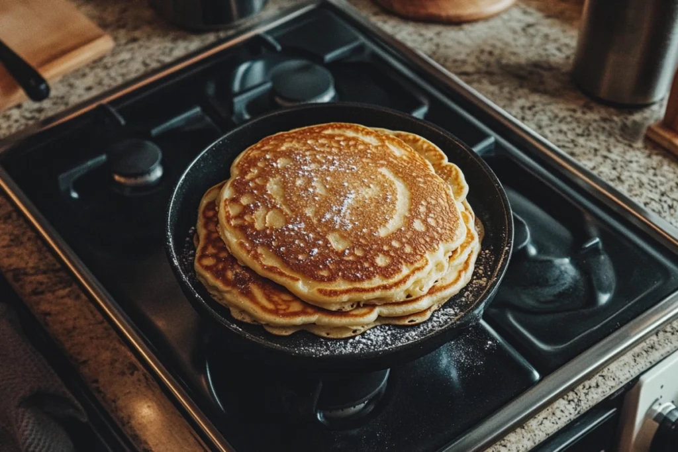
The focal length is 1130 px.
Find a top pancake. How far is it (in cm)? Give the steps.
Position in the image: (339, 216)
Edges: (221, 194), (463, 238)
Size in pixels = √((463 − 221)² + (238 − 194)²) = 246 px
Actual size ≈ 18.7 cm
Depth = focal length × actual size ÷ size in pixels = 1130 × 18.7 ÷ 246 = 85.9 cm
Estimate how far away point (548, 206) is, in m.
0.989
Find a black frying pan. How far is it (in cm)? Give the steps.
Position in the image: (380, 336)
Edges: (166, 230), (505, 265)
Size in pixels = √((505 − 166)² + (265 − 230)²) = 341 px
Actual size ≈ 26.1 cm
Depth = focal length × actual size ÷ size in pixels = 1130 × 26.1 ÷ 341 = 86.5 cm
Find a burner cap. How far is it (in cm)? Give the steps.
Position in the image: (302, 83)
Edges: (271, 81), (334, 85)
Size in pixels = √((334 − 271)² + (85 − 81)²) = 63 px
Actual size ≈ 5.9 cm
Depth = focal length × actual size ÷ size in pixels = 1130 × 5.9 ÷ 63 = 105.8 cm
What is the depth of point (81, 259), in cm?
93.9
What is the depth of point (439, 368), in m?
0.870
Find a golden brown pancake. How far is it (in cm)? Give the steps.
Position in the image: (296, 310)
Edges: (196, 274), (461, 288)
Size in pixels = √((461 − 196)² + (288 − 274)²) = 265 px
Actual size ≈ 19.4 cm
Depth = focal length × actual size ÷ size in pixels = 1130 × 19.4 ÷ 265 = 82.7 cm
